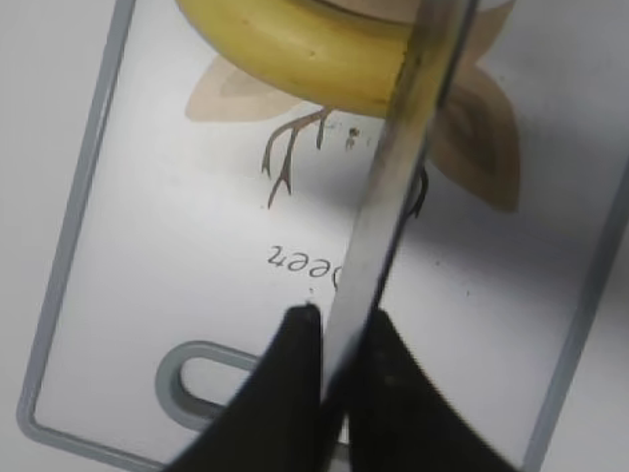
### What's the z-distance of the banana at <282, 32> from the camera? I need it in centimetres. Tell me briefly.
Maybe 21.7 cm.

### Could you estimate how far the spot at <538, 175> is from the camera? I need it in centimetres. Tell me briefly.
Estimated at 25.6 cm.

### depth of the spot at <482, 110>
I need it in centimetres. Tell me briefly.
Estimated at 25.1 cm.

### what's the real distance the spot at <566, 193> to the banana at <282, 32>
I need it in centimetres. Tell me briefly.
12.8 cm

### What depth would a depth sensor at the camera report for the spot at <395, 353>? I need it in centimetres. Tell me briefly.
About 10.0 cm from the camera.

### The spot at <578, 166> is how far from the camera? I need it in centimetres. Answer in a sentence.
The camera is 25.5 cm from the spot at <578, 166>.

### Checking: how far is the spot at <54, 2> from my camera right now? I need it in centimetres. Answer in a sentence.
I'd estimate 25.8 cm.

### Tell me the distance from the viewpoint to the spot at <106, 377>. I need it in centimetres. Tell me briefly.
Close to 29.2 cm.

